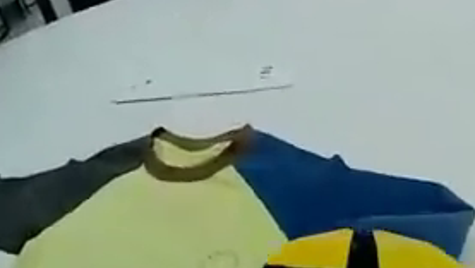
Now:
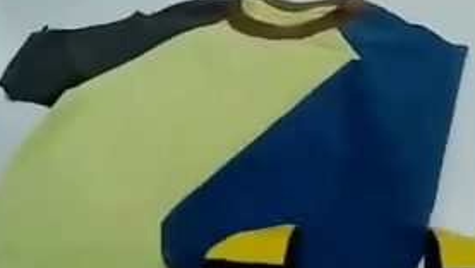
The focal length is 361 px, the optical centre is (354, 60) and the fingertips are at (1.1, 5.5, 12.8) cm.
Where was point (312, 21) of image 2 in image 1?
[212, 159]
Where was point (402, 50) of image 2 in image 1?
[292, 176]
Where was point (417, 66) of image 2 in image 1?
[304, 190]
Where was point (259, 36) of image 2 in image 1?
[171, 180]
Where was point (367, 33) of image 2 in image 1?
[259, 166]
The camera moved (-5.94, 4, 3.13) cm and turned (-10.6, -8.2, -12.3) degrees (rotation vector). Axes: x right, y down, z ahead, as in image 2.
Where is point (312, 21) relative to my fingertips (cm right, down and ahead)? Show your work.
Same point in image 1: (212, 159)
Lens distortion: too large to triangulate
Depth ≈ 30.3 cm
Right of the camera = (x - centre x) × depth / focal length = (312 - 354) × 30.3 / 361 = -3.5 cm
Down from the camera = (y - centre y) × depth / focal length = (21 - 60) × 30.3 / 361 = -3.3 cm
From the fingertips = (right, down, depth) - fingertips = (-3.5, -3.3, 30.3) - (1.1, 5.5, 12.8) = (-4.6, -8.8, 17.5) cm
Between the fingers? no
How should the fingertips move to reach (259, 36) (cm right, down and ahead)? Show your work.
Same point in image 1: (171, 180)
Lens distortion: too large to triangulate
Depth ≈ 29.5 cm
Right of the camera = (x - centre x) × depth / focal length = (259 - 354) × 29.5 / 361 = -7.8 cm
Down from the camera = (y - centre y) × depth / focal length = (36 - 60) × 29.5 / 361 = -2.0 cm
From the fingertips = (right, down, depth) - fingertips = (-7.8, -2.0, 29.5) - (1.1, 5.5, 12.8) = (-8.9, -7.5, 16.7) cm
Between the fingers? no
